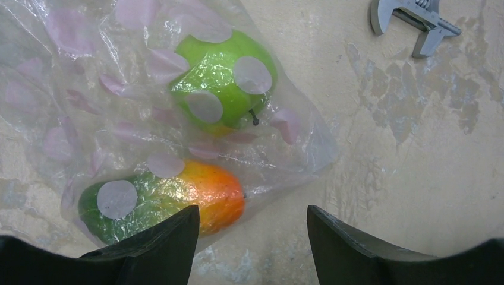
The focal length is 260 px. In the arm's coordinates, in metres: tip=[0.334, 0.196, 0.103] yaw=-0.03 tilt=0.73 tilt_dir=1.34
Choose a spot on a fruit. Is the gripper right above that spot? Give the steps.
Fruit: at (205, 187)
Spot straight below the gripper: (240, 191)
Offset right in the image ~ -0.026 m
Offset up in the image ~ 0.005 m
Image right, in the arm's axes = (cos(yaw), sin(yaw)) = (cos(-0.03), sin(-0.03)) = (1.000, -0.030)
Image up, in the arm's axes = (-sin(yaw), cos(yaw)) = (0.030, 1.000)
Move = offset right * image right + offset up * image up = -0.026 * (1.000, -0.030) + 0.005 * (0.030, 1.000) = (-0.026, 0.006) m
Goal = tip + move = (0.334, 0.196) + (-0.026, 0.006) = (0.308, 0.202) m
Distance to move = sqrt((-0.026)**2 + 0.006**2) = 0.027 m
Lined up (within 0.02 m)? 0.027 >= 0.02, so no
